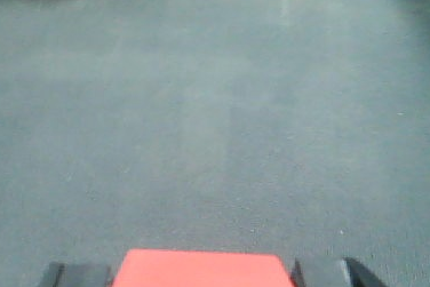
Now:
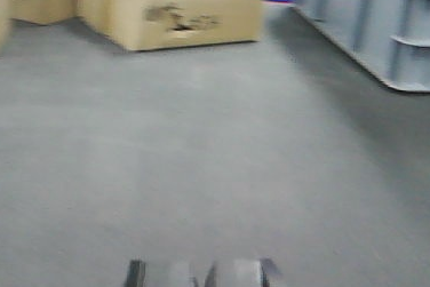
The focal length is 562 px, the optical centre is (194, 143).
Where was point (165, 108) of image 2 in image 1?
[253, 52]
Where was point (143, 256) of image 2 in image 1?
[236, 229]
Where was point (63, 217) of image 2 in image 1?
[163, 186]
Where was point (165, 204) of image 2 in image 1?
[255, 170]
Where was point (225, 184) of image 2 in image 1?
[313, 147]
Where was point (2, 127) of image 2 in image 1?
[102, 81]
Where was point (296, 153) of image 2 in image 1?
[385, 109]
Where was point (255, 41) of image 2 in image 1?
out of view
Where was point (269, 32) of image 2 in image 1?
out of view
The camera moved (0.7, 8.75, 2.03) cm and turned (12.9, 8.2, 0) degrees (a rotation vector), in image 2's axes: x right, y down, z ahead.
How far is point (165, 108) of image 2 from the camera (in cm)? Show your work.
Same point in image 1: (253, 52)
Lens distortion: small
With the camera's turn undone = (253, 52) rotated by (-12.9, -8.2, 0) degrees = (172, 180)
Shift in y = 180 - 108 = 72 px
Pixels from centre = 180 - 143 = 37 px
Depth = (focal length × move down - pixels from centre × move ahead) / shift = (562 × 8.75 - 37 × 2.03) / 72 = (4917.5 - 75.11) / 72 = 4842.39 / 72 = 67.3 cm
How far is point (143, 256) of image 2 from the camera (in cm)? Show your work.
Same point in image 1: (236, 229)
Lens distortion: small
With the camera's turn undone = (236, 229) rotated by (-12.9, -8.2, 0) degrees = (155, 366)
Shift in y = 366 - 256 = 110 px
Pixels from centre = 366 - 143 = 223 px
Depth = (focal length × move down - pixels from centre × move ahead) / shift = (562 × 8.75 - 223 × 2.03) / 110 = (4917.5 - 452.69) / 110 = 4464.81 / 110 = 40.6 cm
